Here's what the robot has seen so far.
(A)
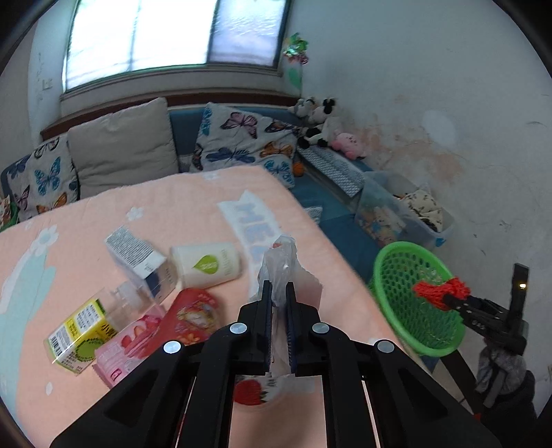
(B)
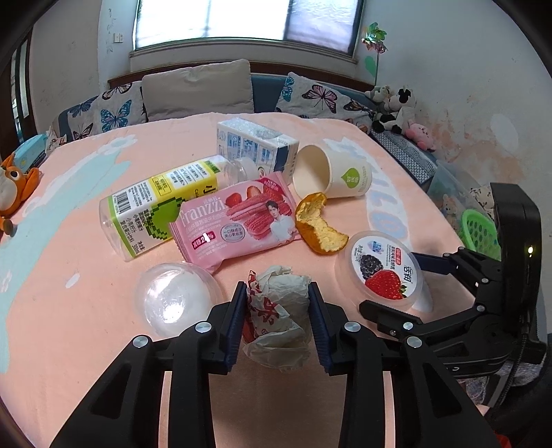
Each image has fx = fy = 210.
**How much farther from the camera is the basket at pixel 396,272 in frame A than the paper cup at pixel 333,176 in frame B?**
0.264 metres.

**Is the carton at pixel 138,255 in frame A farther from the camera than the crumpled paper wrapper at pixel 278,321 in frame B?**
Yes.

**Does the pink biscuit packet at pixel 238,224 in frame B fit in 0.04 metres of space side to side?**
No.

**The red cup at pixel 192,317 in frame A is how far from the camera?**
0.186 metres.

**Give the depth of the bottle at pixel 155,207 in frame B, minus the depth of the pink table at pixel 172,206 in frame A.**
-0.247 metres.

